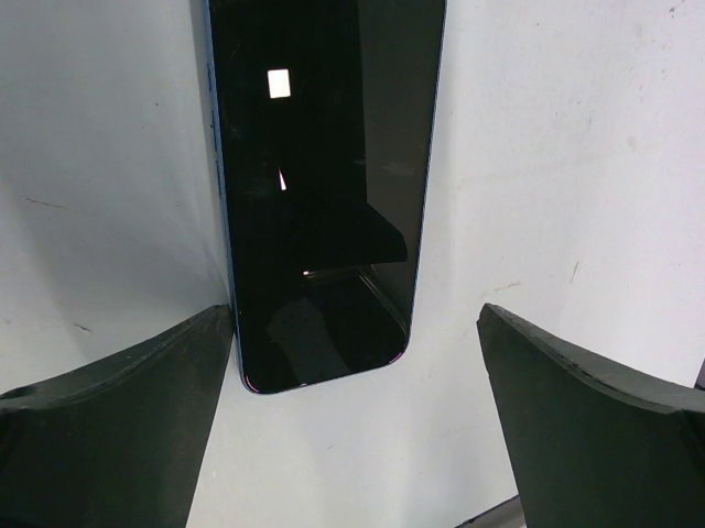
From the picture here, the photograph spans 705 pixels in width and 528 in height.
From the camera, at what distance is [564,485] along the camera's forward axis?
9.0 centimetres

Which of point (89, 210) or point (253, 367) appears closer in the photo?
point (89, 210)

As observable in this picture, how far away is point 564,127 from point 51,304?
20.6 cm

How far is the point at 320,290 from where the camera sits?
162 mm

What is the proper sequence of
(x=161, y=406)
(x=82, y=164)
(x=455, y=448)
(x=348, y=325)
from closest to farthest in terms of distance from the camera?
(x=161, y=406), (x=82, y=164), (x=348, y=325), (x=455, y=448)

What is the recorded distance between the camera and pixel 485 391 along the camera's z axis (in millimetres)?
236

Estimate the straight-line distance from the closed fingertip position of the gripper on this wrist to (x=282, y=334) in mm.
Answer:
32

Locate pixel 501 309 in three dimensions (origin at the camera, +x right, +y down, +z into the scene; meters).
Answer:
(0.046, 0.014, 0.138)

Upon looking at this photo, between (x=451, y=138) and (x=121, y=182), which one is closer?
(x=121, y=182)

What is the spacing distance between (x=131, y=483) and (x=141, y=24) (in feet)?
0.370

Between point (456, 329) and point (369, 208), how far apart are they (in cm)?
8.5

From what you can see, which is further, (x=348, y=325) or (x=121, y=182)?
(x=348, y=325)

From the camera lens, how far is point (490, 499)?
0.285m

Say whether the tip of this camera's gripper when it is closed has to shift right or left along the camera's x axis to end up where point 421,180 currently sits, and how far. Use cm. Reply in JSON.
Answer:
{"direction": "right", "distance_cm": 2.5}

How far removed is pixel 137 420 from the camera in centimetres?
8.8

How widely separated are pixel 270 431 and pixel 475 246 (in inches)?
4.77

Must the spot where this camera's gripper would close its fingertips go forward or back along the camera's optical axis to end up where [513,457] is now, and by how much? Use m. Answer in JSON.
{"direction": "back", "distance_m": 0.030}

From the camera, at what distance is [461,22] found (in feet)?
0.491

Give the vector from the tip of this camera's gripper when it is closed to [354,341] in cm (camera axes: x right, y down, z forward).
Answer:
(0.0, 1.4, 2.9)

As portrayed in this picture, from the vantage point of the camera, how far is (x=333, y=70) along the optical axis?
5.21 inches

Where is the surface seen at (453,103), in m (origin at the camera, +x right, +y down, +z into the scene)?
(0.036, -0.061, 0.160)

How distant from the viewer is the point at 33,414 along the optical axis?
0.200ft

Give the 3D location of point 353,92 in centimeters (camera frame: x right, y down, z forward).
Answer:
(-0.1, -5.6, 13.7)

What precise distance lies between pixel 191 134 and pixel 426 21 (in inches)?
3.25

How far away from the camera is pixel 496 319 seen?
0.443 ft

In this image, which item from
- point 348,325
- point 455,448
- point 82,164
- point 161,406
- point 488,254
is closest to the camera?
point 161,406

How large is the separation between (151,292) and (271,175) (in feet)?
0.183
